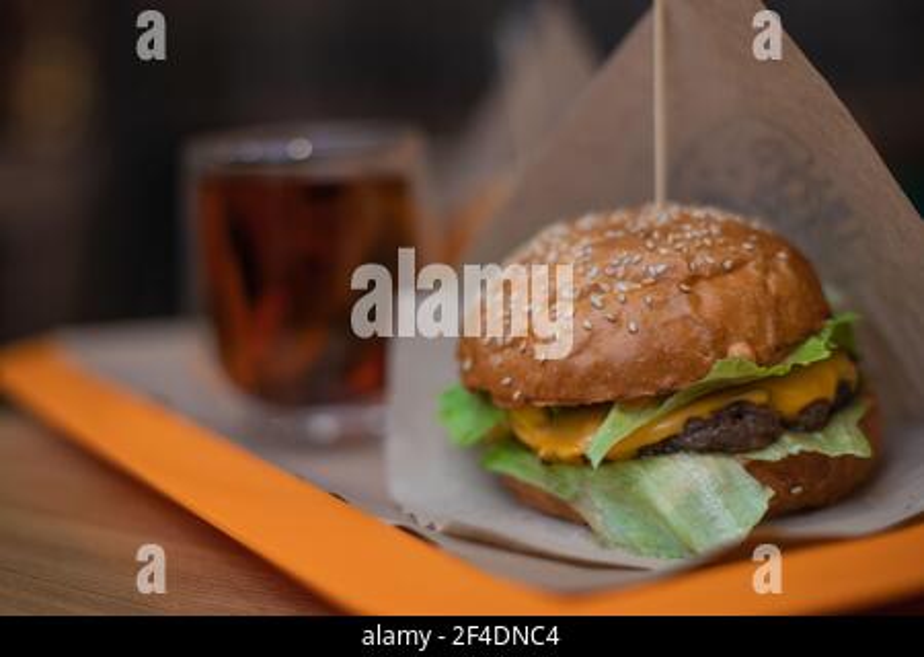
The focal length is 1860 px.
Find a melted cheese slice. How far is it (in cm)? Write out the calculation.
Pixel: (588, 419)
Endpoints: (522, 440), (855, 378)
Apparent size = sqrt((855 - 522)**2 + (440 - 378)**2) = 339 px
True size ~ 9.5 cm
Distance from the camera = focal length * true size / apparent size = 1860 * 9.5 / 339 = 52.1 cm
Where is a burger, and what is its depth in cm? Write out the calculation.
Pixel: (670, 387)
Endpoints: (440, 399), (859, 378)
Apparent size = sqrt((859 - 440)**2 + (399 - 378)**2) = 420 px
True size ~ 11.6 cm
Distance from the camera = focal length * true size / apparent size = 1860 * 11.6 / 420 = 51.4 cm
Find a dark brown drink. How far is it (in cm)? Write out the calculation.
Pixel: (298, 276)
Endpoints: (292, 403), (306, 169)
Apparent size = sqrt((306 - 292)**2 + (403 - 169)**2) = 234 px
True size ~ 8.4 cm
Distance from the camera = focal length * true size / apparent size = 1860 * 8.4 / 234 = 66.8 cm
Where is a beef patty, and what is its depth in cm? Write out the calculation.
Pixel: (746, 428)
Endpoints: (639, 450), (853, 395)
Apparent size = sqrt((853 - 639)**2 + (450 - 395)**2) = 221 px
True size ~ 6.0 cm
Distance from the camera = focal length * true size / apparent size = 1860 * 6.0 / 221 = 50.5 cm
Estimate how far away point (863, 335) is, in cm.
57.1
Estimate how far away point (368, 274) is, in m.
0.664
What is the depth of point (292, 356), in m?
0.671
